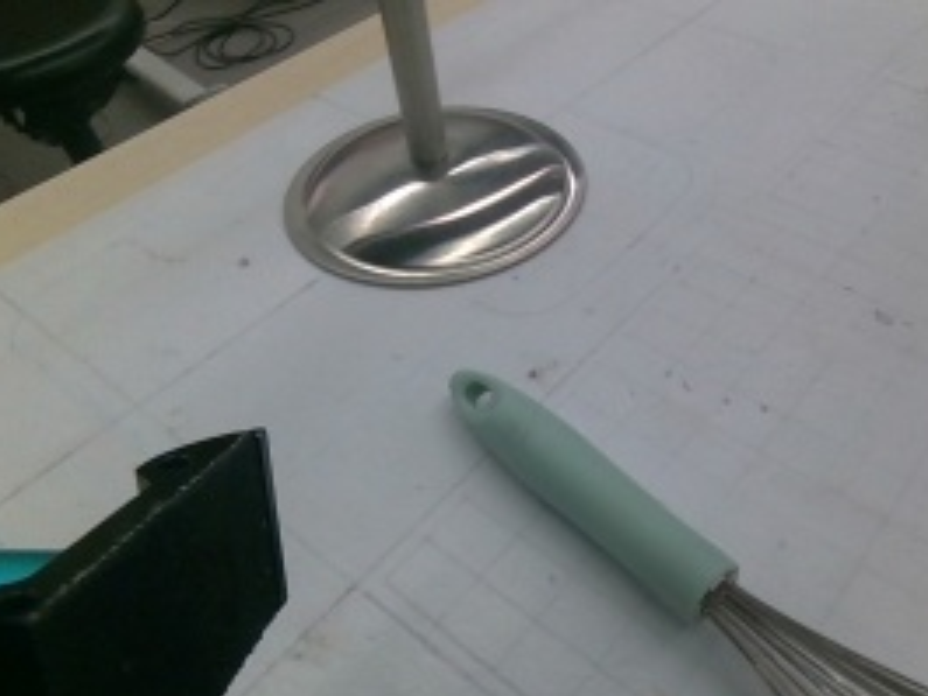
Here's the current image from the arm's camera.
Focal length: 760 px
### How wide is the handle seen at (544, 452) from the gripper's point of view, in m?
0.023 metres

